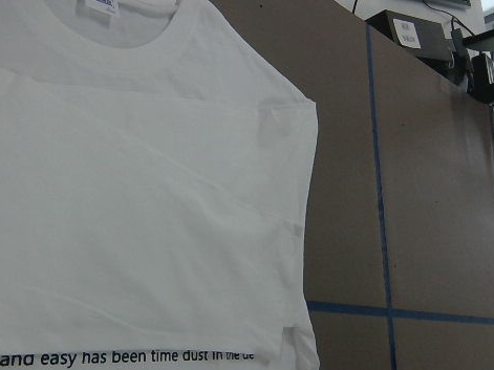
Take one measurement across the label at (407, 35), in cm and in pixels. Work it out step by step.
Actual size ≈ 5.2 cm
Endpoints: (402, 20), (411, 47)
Apparent size = √((411 - 402)² + (47 - 20)²) = 28 px
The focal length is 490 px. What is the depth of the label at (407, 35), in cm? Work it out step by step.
Distance = focal length × actual size / apparent size = 490 × 5.2 / 28 = 91.0 cm
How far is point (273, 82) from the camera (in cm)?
53.0
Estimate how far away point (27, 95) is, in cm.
34.5
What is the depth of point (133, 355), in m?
0.353
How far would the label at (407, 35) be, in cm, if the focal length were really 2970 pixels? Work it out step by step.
Distance = focal length × actual size / apparent size = 2970 × 5.2 / 28 = 551.6 cm
